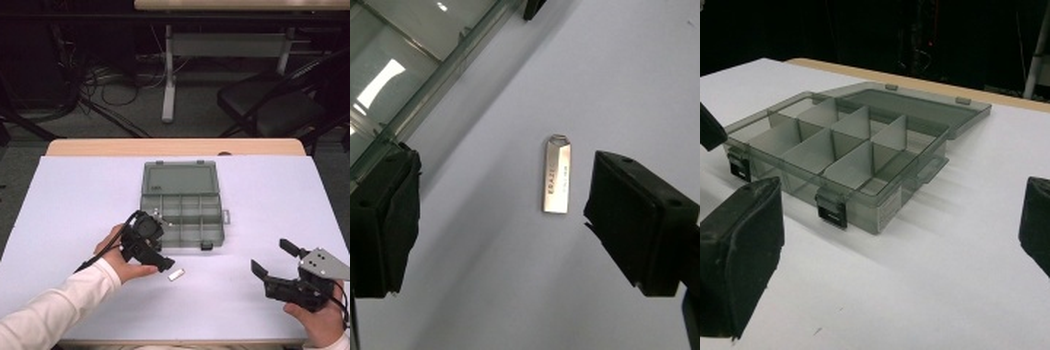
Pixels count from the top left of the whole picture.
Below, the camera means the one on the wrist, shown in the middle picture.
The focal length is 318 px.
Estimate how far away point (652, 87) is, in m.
0.172
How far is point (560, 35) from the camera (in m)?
0.169
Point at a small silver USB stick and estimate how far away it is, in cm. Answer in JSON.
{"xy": [556, 177], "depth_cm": 15.7}
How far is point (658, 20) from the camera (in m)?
0.178
